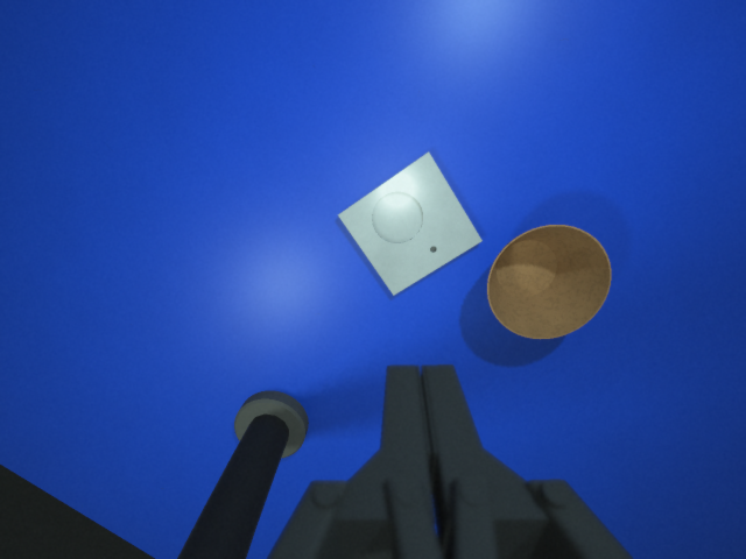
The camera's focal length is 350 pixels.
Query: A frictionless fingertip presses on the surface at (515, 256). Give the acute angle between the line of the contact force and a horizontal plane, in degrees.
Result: 90 degrees
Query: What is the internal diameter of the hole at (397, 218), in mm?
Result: 53 millimeters
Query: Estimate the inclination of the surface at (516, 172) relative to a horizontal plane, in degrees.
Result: 0 degrees
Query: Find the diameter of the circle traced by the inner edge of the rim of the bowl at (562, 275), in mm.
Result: 108 millimeters
